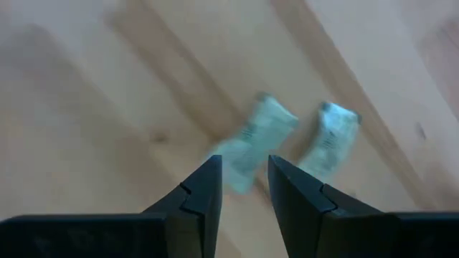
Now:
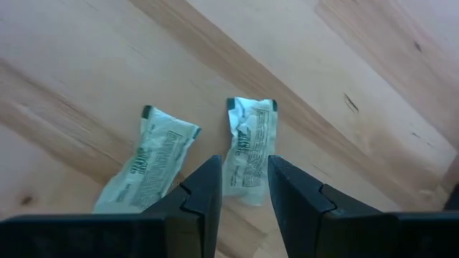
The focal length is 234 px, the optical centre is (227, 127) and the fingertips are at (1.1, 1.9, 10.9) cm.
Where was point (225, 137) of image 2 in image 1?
[314, 132]
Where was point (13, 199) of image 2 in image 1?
[150, 135]
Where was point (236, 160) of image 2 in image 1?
[318, 152]
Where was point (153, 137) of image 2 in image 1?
[264, 118]
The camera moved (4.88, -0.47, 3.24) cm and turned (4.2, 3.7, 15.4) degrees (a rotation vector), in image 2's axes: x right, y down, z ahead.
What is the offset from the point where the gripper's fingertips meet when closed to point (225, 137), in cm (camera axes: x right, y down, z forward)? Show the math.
Same point in image 1: (314, 132)
Lens distortion: small
Corrected for the turn = (314, 132) rotated by (-4.2, -3.7, -15.4) degrees = (298, 128)
Shift in x = 298 − 225 = 73 px
Pixels from centre = 298 − 227 = 71 px
Depth = (focal length × move right − pixels from centre × move ahead) / shift = (234 × 4.88 − 71 × 3.24) / 73 = (1141.92 − 230.04) / 73 = 911.88 / 73 = 12.5 cm
Right of the camera = (x − centre x) × depth / focal length = (225 − 227) × 12.5 / 234 = -0.1 cm
Down from the camera = (y − centre y) × depth / focal length = (137 − 127) × 12.5 / 234 = 0.5 cm
From the fingertips = (right, down, depth) − fingertips = (-0.1, 0.5, 12.5) − (1.1, 1.9, 10.9) = (-1.2, -1.4, 1.6) cm
Would closing now pinch that exact spot? no
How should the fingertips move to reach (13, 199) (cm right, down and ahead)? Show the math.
Same point in image 1: (150, 135)
Lens distortion: small
Corrected for the turn = (150, 135) rotated by (-4.2, -3.7, -15.4) degrees = (140, 175)
Shift in x = 140 − 13 = 127 px
Pixels from centre = 140 − 227 = -87 px
Depth = (focal length × move right − pixels from centre × move ahead) / shift = (234 × 4.88 − (-87) × 3.24) / 127 = (1141.92 − (-281.88)) / 127 = 1423.8 / 127 = 11.2 cm
Right of the camera ≈ -10.4 cm
Down from the camera ≈ 3.5 cm
From the fingertips = (right, down, depth) − fingertips = (-10.4, 3.5, 11.2) − (1.1, 1.9, 10.9) = (-11.5, 1.6, 0.3) cm
Would closing now pinch that exact spot? no
